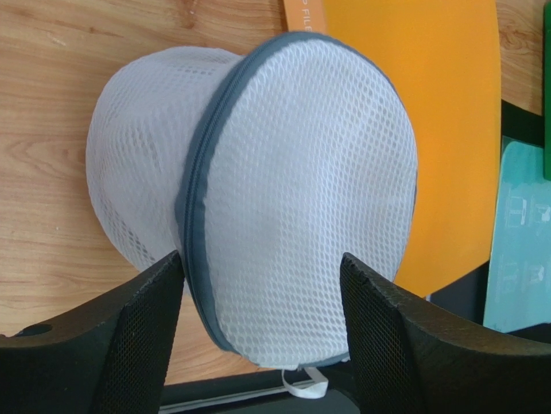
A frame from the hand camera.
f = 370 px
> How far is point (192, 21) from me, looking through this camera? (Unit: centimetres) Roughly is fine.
Roughly 27 cm from the viewpoint.
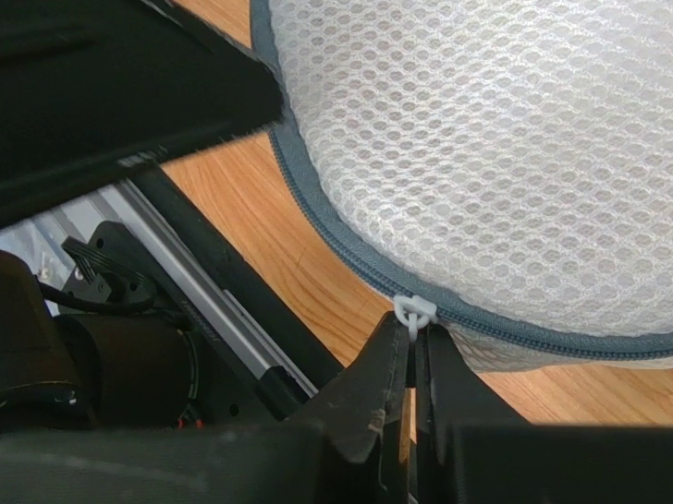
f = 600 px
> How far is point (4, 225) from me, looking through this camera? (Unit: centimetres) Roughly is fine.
Roughly 10 cm from the viewpoint.
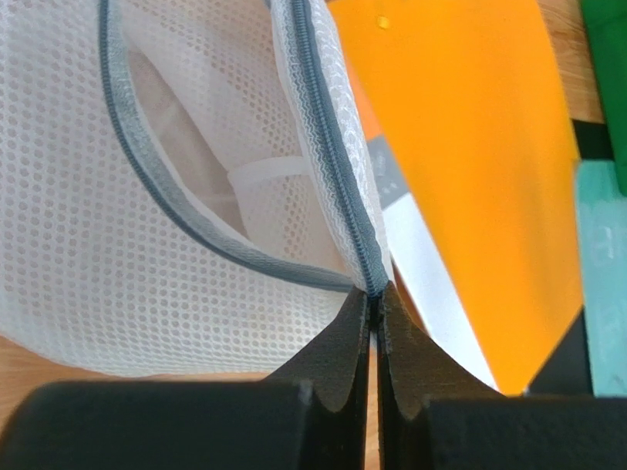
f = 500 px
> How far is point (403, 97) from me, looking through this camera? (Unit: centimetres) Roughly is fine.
Roughly 33 cm from the viewpoint.
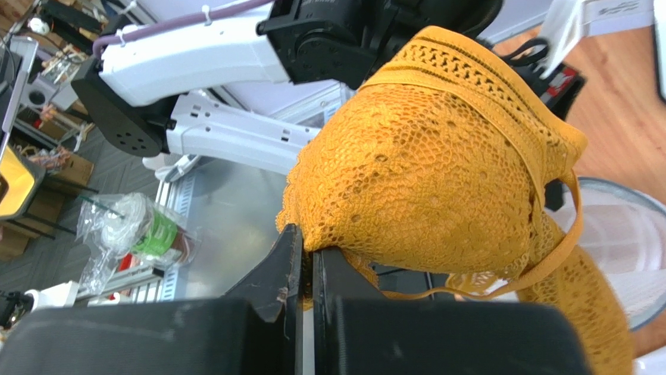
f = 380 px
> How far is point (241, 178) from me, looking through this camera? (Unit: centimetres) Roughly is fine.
Roughly 77 cm from the viewpoint.
